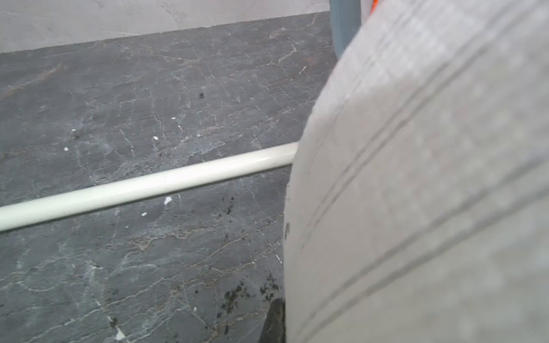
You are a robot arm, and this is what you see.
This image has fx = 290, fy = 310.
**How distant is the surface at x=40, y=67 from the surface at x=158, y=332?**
35.8 cm

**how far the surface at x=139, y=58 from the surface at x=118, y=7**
10.4 cm

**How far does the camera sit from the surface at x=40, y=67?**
35.2 cm

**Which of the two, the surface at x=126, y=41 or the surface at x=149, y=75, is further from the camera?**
the surface at x=126, y=41

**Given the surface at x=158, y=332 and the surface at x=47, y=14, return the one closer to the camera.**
the surface at x=158, y=332

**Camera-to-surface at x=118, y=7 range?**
39.3 cm

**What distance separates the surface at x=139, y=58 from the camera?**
35.0 cm

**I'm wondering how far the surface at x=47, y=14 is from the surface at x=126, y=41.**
10.8 cm

